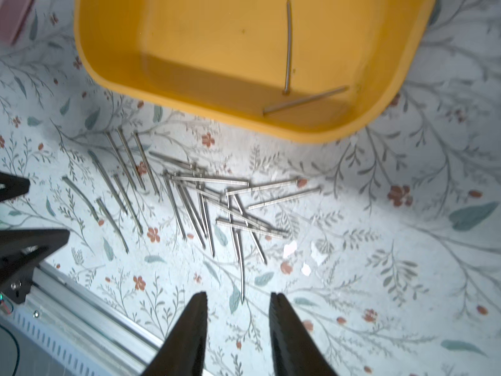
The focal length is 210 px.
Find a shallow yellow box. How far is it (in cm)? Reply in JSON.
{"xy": [196, 48], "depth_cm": 21.5}
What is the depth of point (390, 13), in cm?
16.4
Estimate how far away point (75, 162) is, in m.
0.274
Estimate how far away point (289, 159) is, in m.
0.202
